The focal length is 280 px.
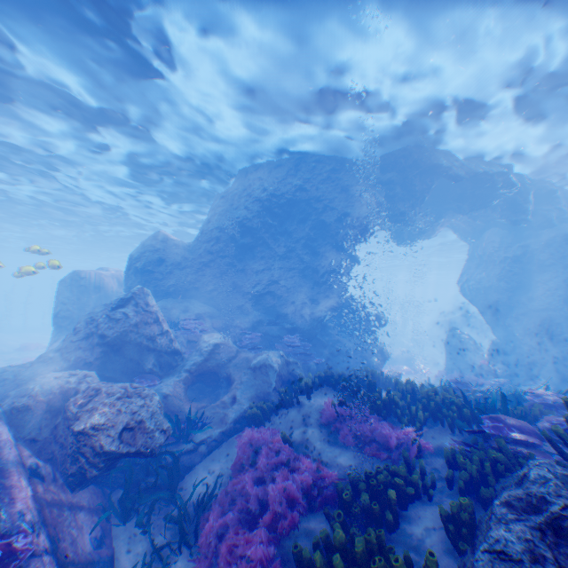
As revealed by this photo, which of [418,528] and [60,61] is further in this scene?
[60,61]

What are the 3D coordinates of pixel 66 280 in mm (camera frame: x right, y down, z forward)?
(-12335, -176, 16078)

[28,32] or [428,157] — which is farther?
[428,157]

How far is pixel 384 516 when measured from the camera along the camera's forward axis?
16.3ft

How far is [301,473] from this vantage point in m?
5.96

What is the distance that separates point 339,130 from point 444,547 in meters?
14.2

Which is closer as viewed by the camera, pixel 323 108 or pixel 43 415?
pixel 43 415

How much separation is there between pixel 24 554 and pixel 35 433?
127 inches

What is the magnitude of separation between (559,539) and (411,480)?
246cm

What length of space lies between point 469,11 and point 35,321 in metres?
84.6

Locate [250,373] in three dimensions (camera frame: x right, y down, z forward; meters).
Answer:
(-1.17, 3.13, 9.95)

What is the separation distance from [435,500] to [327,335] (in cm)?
1029

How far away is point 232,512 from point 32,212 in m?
32.6

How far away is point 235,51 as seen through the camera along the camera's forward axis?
9250 millimetres

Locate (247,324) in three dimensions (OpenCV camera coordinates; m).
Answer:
(-1.87, 2.05, 14.45)

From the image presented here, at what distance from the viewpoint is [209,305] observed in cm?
1561

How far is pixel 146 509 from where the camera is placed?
6109 millimetres

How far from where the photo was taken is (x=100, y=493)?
21.5 feet

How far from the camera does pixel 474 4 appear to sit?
7633mm

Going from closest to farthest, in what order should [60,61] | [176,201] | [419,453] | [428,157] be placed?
[419,453] < [60,61] < [428,157] < [176,201]

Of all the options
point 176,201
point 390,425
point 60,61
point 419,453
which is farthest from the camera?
point 176,201

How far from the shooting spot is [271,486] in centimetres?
559

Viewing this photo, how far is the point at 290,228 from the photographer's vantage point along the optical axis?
15.9 metres
